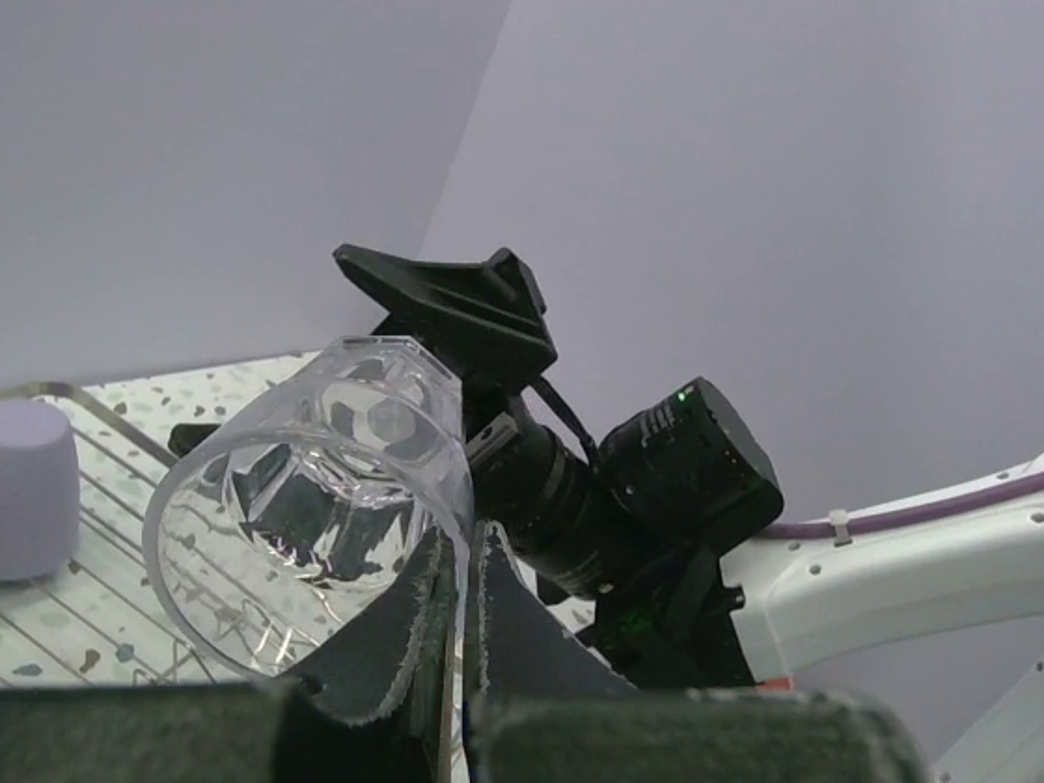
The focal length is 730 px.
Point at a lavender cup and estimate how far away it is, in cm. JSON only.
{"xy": [17, 485], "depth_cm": 45.0}
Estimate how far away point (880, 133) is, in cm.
64.4
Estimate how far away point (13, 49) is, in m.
0.513
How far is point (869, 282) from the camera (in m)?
0.674
